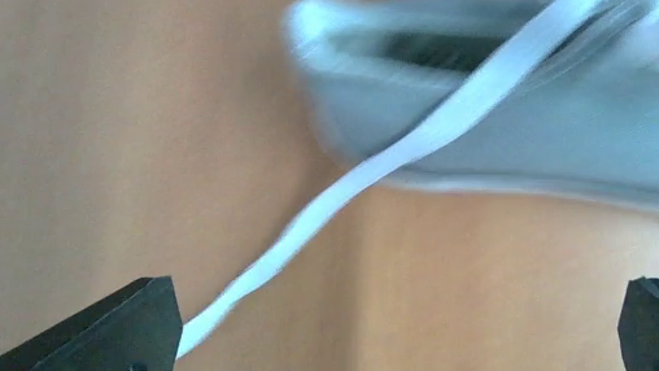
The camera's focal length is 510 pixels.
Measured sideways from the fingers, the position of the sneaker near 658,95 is 7.0 centimeters right.
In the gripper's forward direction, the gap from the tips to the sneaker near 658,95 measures 5.6 centimeters.
